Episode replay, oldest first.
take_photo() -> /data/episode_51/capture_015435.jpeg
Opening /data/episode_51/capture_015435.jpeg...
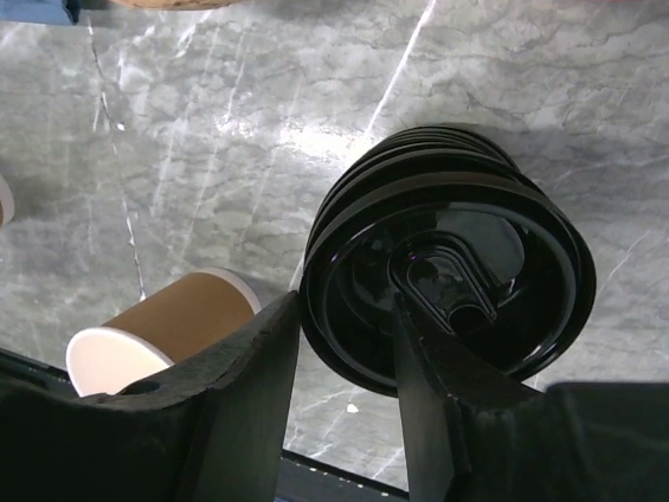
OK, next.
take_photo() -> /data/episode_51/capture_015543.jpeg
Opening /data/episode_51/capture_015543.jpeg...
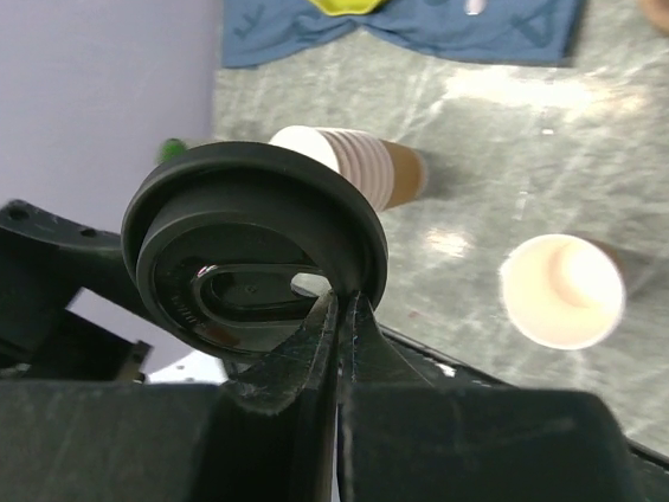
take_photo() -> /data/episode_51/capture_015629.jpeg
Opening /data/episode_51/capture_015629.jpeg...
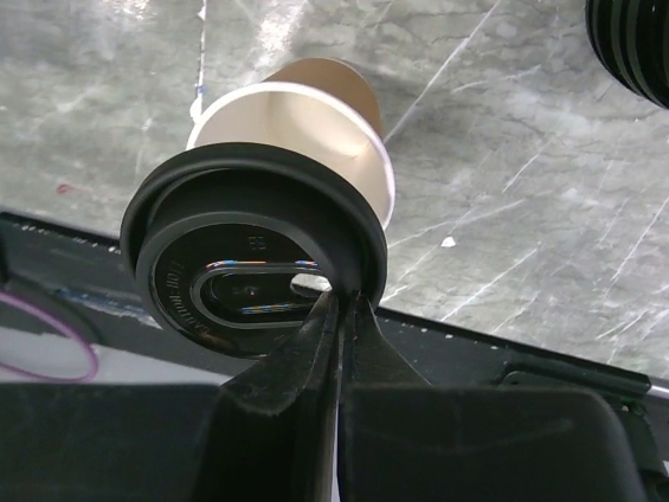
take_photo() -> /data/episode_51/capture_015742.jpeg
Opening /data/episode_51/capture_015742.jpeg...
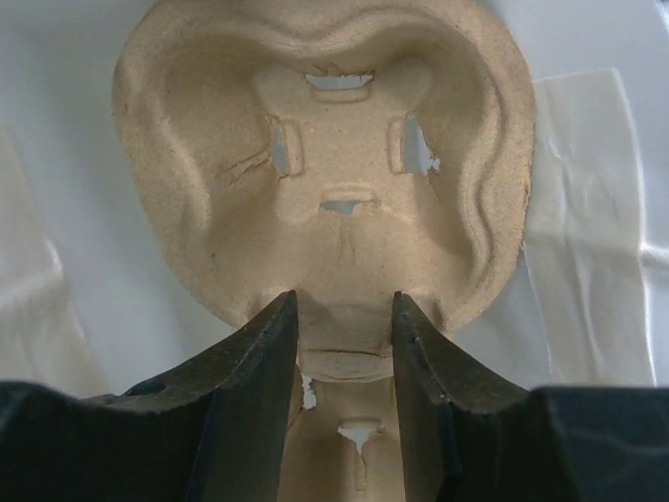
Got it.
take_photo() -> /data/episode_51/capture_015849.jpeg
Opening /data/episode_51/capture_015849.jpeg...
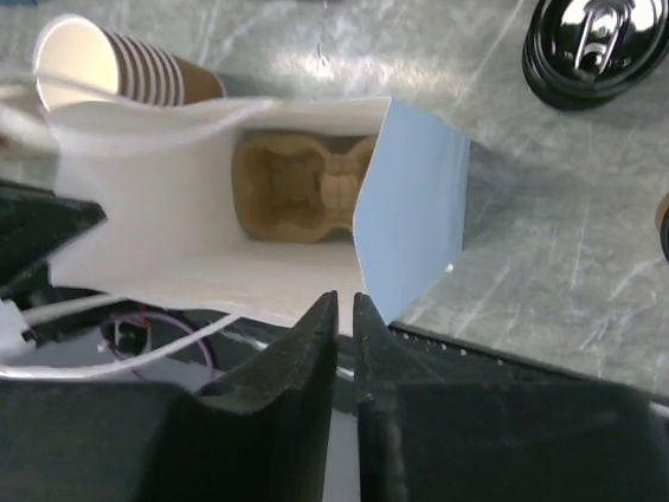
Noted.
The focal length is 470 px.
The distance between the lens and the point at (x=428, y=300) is 482 millimeters.
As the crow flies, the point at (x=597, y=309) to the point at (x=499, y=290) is 90 millimeters.
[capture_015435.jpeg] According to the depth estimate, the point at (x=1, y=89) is 317 millimeters from the camera.
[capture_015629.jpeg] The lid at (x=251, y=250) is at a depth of 142 millimeters.
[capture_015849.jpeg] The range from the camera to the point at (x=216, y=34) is 521 millimeters.
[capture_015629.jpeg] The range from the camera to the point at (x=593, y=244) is 293 millimeters.
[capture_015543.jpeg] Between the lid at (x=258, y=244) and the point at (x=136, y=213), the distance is 39 millimeters.
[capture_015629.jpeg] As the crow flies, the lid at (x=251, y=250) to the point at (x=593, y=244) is 246 millimeters.
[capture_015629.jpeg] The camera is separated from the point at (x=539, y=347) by 361 millimeters.
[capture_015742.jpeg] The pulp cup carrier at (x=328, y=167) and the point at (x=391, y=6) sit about 58 millimeters from each other.
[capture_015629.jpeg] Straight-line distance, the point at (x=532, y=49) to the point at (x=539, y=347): 231 millimeters.
